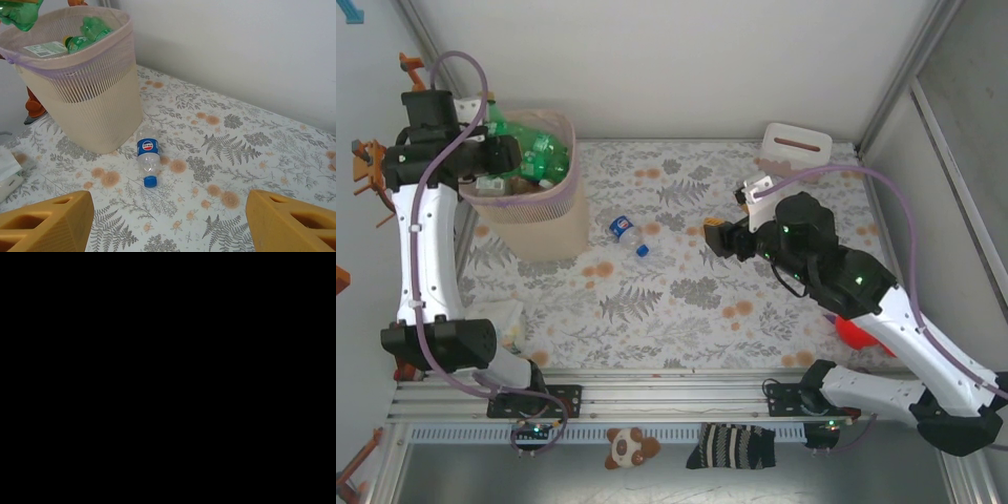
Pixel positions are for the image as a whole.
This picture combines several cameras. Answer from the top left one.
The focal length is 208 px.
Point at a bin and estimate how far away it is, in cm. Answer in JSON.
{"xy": [100, 105], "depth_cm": 45.2}
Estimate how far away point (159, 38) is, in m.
0.802
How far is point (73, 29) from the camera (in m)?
0.564
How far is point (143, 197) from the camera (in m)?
0.481
